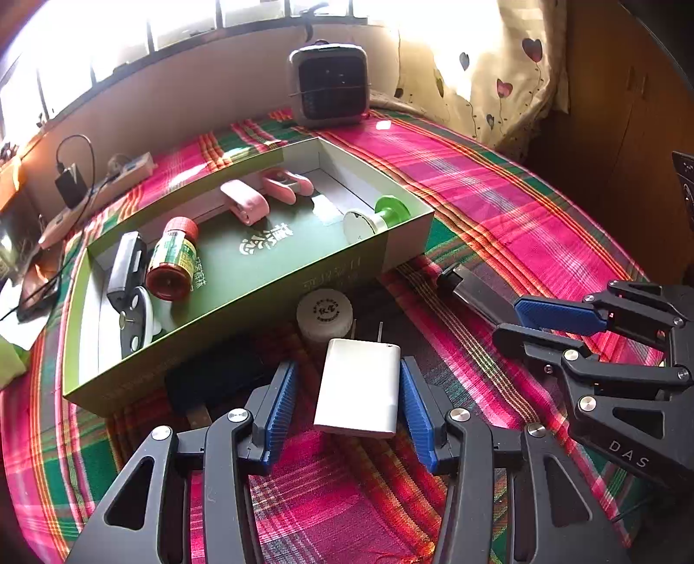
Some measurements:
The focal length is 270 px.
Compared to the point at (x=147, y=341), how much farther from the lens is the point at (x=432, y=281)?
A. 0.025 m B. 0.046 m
B
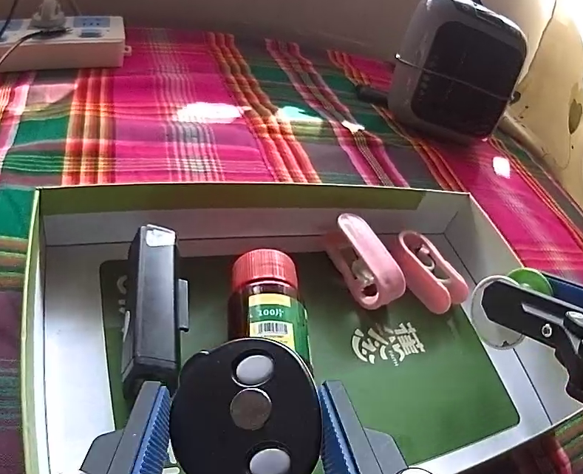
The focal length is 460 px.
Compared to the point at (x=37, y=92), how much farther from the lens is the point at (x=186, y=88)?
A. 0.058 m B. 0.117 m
A
